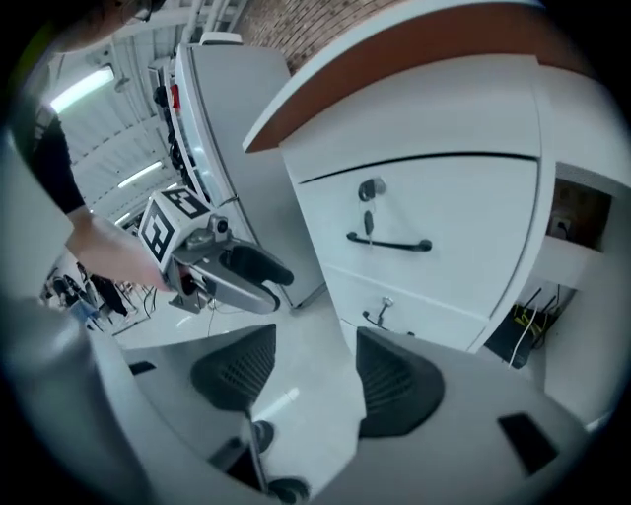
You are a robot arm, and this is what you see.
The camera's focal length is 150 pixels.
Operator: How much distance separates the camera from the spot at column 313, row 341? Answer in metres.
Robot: Approx. 0.651 metres
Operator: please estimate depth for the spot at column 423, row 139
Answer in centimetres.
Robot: Approx. 9.1 centimetres
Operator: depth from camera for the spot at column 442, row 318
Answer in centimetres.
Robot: Approx. 16.6 centimetres
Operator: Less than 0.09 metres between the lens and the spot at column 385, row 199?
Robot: No
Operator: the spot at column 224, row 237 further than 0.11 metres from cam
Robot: Yes
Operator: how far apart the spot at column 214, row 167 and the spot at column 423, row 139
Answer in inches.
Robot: Approx. 25.3 inches
